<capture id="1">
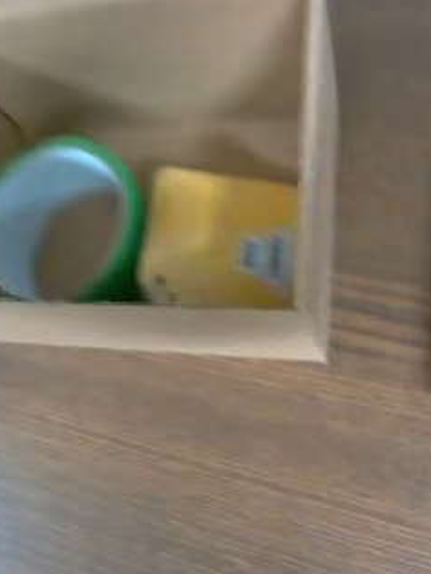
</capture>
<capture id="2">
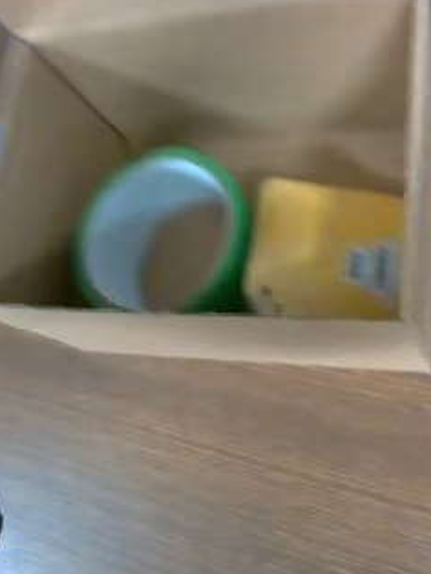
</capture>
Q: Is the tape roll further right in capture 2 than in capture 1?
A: yes
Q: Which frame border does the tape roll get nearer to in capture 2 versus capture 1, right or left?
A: right
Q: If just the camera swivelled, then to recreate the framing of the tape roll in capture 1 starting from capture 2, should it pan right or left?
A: right
